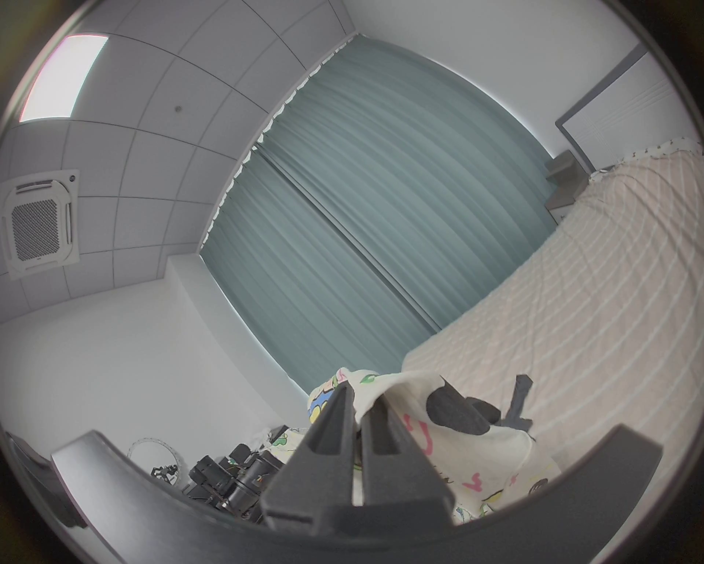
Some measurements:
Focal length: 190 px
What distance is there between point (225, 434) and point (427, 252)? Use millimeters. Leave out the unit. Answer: 2508
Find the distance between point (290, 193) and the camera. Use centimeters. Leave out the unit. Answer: 163.3
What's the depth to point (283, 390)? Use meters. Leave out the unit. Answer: 1.858
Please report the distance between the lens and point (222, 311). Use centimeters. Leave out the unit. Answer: 196.8
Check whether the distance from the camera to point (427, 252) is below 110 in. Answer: Yes
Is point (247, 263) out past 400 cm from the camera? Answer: No
